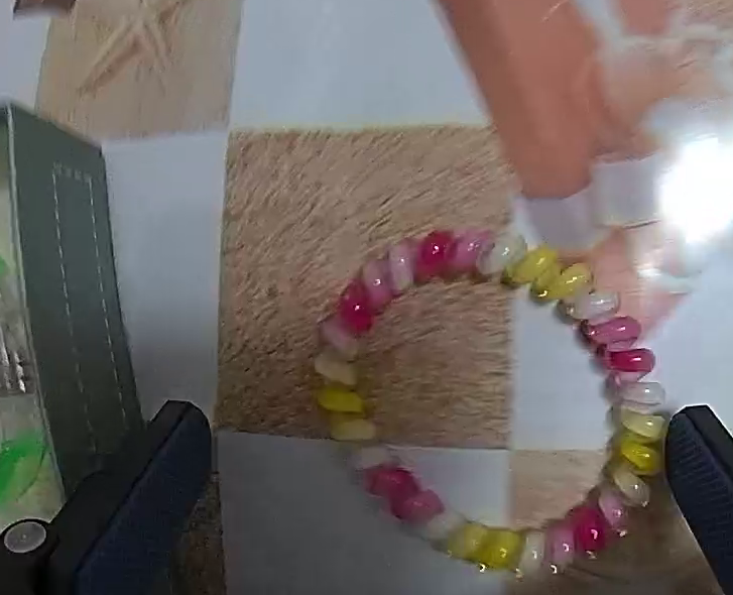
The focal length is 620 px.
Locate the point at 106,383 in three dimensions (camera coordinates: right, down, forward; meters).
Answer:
(-0.059, 0.020, 0.131)

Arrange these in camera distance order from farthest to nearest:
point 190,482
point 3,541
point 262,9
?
point 262,9
point 190,482
point 3,541

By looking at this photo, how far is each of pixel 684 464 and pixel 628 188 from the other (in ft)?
0.185

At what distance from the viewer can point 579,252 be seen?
0.120 m

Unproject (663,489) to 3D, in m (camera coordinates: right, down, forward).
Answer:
(0.061, 0.042, 0.116)

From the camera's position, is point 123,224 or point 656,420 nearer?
point 656,420

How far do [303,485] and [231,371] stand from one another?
1.15 inches

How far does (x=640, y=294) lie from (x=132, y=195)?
0.117m

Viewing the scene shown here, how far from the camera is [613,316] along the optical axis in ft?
0.387

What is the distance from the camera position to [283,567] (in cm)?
13.3

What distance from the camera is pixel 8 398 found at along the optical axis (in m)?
0.136

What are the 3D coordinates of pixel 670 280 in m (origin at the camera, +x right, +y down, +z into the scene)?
(0.061, -0.002, 0.116)

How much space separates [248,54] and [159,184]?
0.120 ft

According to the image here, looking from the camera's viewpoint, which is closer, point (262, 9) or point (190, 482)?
point (190, 482)

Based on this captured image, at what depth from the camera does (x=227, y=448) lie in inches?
5.33

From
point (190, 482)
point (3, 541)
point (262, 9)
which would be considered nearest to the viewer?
point (3, 541)

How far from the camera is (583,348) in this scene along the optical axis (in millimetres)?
120

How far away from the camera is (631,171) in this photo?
0.118 metres

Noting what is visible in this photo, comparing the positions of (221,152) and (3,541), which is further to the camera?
(221,152)

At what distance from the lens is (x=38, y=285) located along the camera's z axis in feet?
0.370

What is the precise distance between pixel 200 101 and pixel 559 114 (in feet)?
0.268

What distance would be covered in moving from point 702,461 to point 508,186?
66 mm

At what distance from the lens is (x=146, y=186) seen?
14.1cm
